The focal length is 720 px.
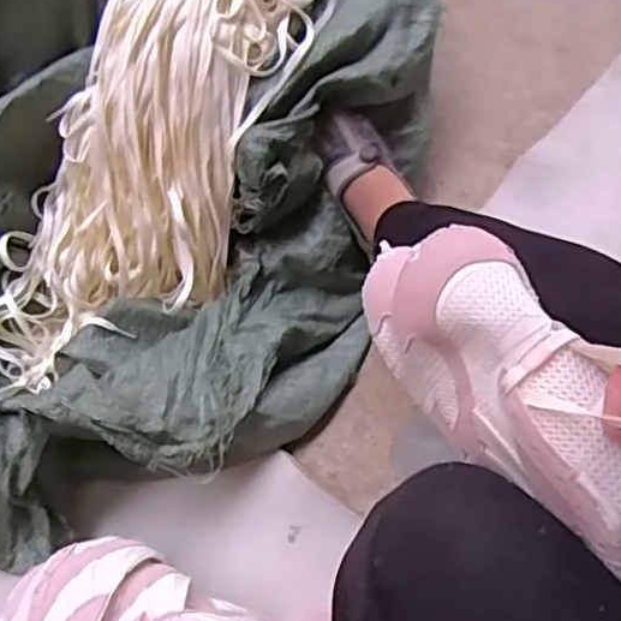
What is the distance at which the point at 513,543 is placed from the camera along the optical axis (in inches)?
13.29

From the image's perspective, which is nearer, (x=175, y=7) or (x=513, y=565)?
(x=513, y=565)

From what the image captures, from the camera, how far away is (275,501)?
27.89 inches

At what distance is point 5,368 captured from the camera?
0.73 meters

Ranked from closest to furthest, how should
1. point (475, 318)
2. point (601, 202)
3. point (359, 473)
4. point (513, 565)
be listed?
point (513, 565), point (475, 318), point (359, 473), point (601, 202)

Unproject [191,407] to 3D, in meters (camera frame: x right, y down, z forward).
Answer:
(-0.109, 0.091, 0.666)

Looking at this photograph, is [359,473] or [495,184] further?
[495,184]

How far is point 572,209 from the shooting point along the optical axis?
0.87 m

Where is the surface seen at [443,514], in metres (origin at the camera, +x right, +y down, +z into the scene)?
(0.067, 0.102, 0.353)

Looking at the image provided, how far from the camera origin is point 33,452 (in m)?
0.61

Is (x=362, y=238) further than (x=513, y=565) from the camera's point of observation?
Yes

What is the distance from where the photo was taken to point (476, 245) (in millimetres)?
406

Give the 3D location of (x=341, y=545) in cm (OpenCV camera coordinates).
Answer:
(3.1, 22.9, 68.7)

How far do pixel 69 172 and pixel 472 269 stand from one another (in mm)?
500

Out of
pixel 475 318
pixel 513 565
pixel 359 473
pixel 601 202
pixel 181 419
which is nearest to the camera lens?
pixel 513 565

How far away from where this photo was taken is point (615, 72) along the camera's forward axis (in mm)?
962

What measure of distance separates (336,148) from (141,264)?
23.5cm

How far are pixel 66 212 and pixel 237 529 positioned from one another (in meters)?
0.37

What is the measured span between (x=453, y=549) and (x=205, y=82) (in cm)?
50.8

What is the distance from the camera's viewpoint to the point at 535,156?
0.89m

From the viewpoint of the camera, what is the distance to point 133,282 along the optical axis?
760 mm

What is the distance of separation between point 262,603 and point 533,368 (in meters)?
0.43

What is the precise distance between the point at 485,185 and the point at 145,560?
0.59m
